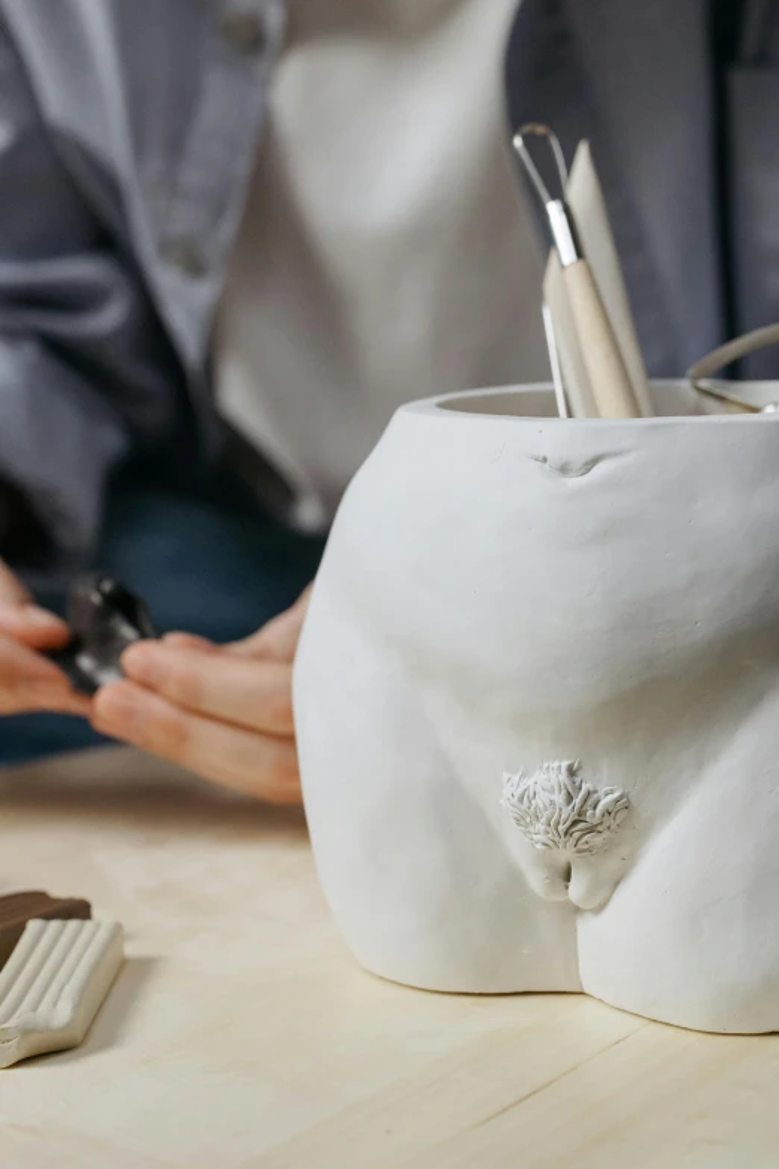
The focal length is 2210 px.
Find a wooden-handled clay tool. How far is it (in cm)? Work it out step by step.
Pixel: (582, 290)
Endpoints: (532, 123), (621, 415)
Span in pixels = sqrt((621 - 532)^2 + (415 - 123)^2) = 305 px
Physical span: about 7.2 cm
Depth = focal length * physical span / span in pixels = 2210 * 7.2 / 305 = 52.2 cm
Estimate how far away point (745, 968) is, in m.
0.490
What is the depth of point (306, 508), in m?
0.745
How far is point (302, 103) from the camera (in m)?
0.709
